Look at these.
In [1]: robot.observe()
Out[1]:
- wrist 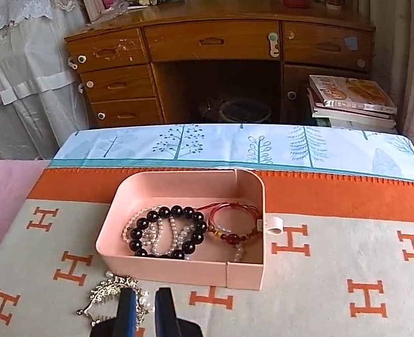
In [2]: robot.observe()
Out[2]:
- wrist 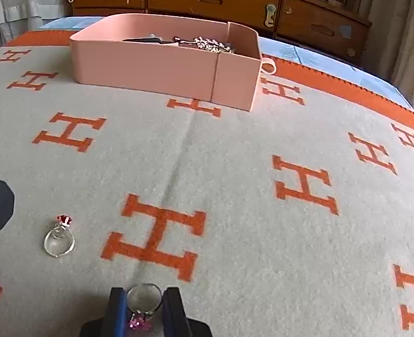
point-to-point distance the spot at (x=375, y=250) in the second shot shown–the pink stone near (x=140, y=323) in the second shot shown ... 14.9 cm.
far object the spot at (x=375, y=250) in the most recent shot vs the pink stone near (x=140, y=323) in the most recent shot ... The spot at (x=375, y=250) in the most recent shot.
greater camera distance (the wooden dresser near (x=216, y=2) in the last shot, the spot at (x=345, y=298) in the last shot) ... The wooden dresser near (x=216, y=2) in the last shot.
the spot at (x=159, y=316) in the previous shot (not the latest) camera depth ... 9.2 cm.
